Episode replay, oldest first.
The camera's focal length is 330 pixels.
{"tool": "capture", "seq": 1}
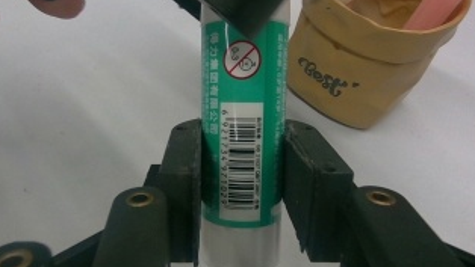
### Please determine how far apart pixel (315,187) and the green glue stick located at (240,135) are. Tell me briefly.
About 0.024 m apart.

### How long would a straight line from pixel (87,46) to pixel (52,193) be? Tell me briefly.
0.129 m

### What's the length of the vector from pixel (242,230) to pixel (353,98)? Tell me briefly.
Around 0.126 m, point to point.

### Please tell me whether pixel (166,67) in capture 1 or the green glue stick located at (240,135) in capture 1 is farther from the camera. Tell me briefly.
Pixel (166,67) in capture 1, by depth.

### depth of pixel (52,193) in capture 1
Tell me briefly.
About 0.179 m from the camera.

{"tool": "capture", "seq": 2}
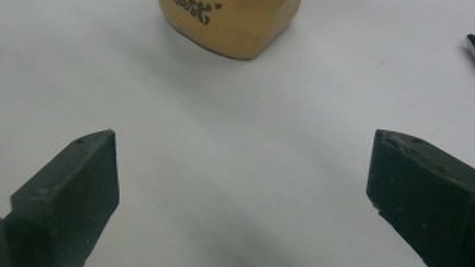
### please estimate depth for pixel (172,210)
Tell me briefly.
It's about 0.146 m away.

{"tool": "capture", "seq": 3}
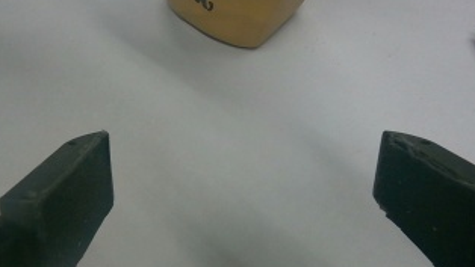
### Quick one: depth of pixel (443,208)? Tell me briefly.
It's roughly 0.076 m from the lens.

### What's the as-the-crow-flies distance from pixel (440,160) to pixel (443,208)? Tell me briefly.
About 0.011 m.

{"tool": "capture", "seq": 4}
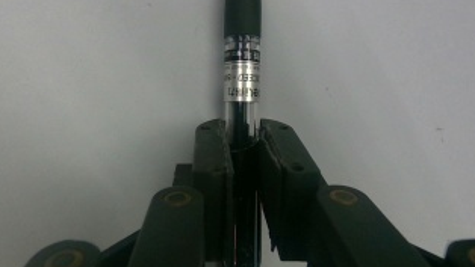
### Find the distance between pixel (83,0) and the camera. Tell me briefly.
0.092 m.

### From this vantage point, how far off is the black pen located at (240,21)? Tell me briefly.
Somewhere near 0.084 m.

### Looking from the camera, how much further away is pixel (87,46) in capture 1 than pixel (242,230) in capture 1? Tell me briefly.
0.164 m behind.

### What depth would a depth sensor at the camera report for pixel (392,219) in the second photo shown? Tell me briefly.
It's roughly 0.091 m from the lens.

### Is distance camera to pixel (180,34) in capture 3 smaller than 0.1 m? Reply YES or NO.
NO

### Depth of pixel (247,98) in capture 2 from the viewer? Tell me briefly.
0.177 m or so.

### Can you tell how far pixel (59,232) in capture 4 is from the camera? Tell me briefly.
Its depth is about 0.095 m.

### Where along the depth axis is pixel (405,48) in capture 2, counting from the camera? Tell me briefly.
Looks like 0.197 m.

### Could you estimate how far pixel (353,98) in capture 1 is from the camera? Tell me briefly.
Pixel (353,98) in capture 1 sits about 0.189 m away.

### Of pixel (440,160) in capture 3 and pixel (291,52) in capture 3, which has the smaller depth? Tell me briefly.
Pixel (440,160) in capture 3 sits closer.

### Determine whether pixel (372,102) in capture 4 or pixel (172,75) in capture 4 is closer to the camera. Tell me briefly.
It's pixel (172,75) in capture 4.

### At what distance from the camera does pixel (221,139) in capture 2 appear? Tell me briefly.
Roughly 0.165 m.

